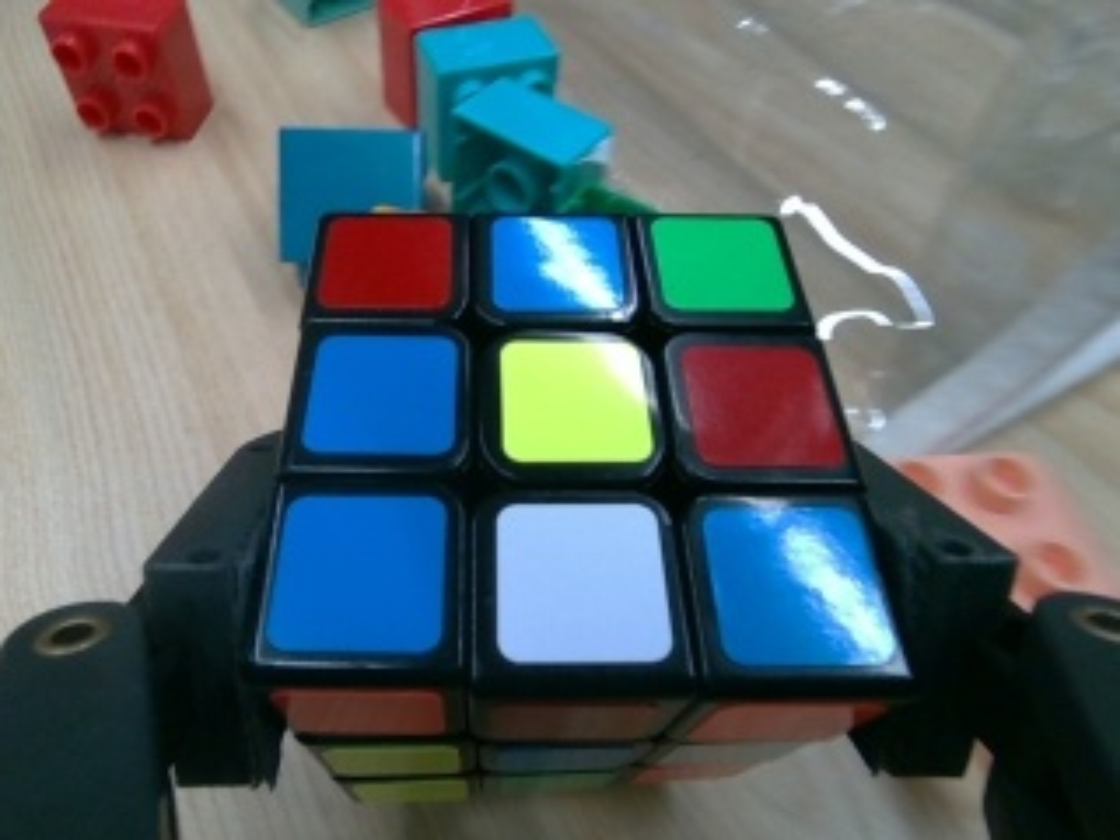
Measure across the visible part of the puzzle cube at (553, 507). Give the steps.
Real span ≈ 5.1 cm
Edge pixels: (278, 507), (862, 507)
Span in pixels = 862 - 278 = 584 px
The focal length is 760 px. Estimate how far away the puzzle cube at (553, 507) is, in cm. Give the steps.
Depth = focal length * real span / span in pixels = 760 * 5.1 / 584 = 6.6 cm
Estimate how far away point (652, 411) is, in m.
0.072
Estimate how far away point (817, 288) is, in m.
0.185
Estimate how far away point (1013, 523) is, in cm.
12.7
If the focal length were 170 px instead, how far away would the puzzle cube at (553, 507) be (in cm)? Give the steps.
Depth = focal length * real span / span in pixels = 170 * 5.1 / 584 = 1.5 cm
